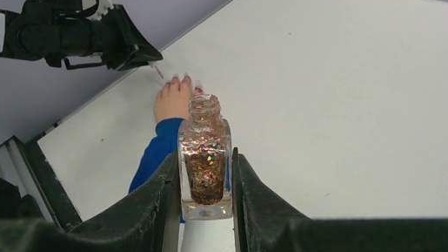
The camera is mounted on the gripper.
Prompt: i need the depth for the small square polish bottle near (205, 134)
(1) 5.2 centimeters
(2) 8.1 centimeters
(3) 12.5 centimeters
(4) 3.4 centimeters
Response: (3)

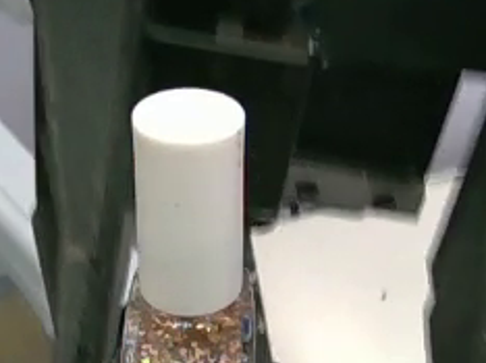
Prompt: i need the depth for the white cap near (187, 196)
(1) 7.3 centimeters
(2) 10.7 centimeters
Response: (2)

